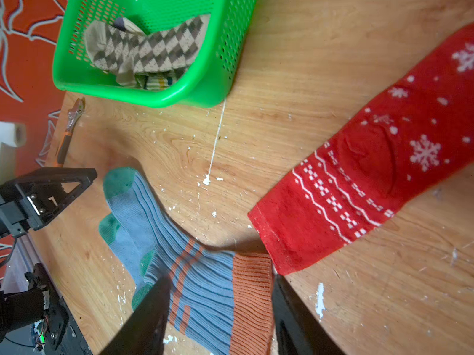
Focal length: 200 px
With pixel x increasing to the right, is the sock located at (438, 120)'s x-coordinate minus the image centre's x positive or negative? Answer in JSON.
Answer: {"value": "positive"}
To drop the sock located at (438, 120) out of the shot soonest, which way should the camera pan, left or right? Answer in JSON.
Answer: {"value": "left"}
